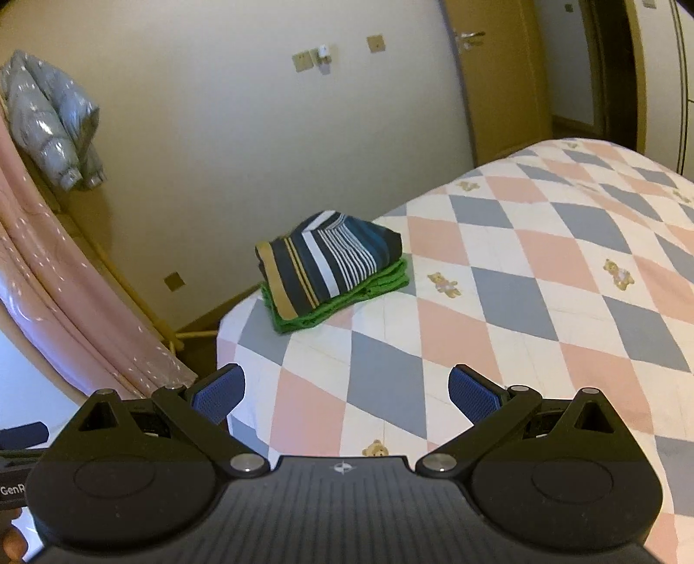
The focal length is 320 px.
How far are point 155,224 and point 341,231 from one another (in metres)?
1.110

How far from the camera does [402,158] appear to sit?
161.9 centimetres

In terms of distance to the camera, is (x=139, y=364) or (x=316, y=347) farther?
(x=139, y=364)

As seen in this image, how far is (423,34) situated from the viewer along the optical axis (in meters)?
1.265

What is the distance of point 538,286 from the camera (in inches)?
20.89

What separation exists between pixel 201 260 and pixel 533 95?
2.212 m

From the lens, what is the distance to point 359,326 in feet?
1.911

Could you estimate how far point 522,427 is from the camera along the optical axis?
0.070 meters

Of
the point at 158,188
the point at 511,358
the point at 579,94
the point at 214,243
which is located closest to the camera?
the point at 511,358

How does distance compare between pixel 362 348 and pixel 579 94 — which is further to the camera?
pixel 579 94

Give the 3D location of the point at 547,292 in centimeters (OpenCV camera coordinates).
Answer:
(37.4, -0.7, 51.7)

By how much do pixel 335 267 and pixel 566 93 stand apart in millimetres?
3502

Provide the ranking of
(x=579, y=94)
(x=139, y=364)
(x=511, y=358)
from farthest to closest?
1. (x=579, y=94)
2. (x=139, y=364)
3. (x=511, y=358)

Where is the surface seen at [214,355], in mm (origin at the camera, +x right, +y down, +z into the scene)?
(-639, 289, 1474)

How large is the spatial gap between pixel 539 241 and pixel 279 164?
1.199 m

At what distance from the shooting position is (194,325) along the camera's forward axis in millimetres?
1629

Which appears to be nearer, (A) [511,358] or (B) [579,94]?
(A) [511,358]

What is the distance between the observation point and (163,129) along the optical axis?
110.6cm

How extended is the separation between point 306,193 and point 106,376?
1.197m

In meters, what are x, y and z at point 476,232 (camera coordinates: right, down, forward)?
(0.295, -0.143, 0.681)

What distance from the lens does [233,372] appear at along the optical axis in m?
0.117

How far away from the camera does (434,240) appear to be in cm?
71.2

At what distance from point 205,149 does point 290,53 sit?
58.6cm
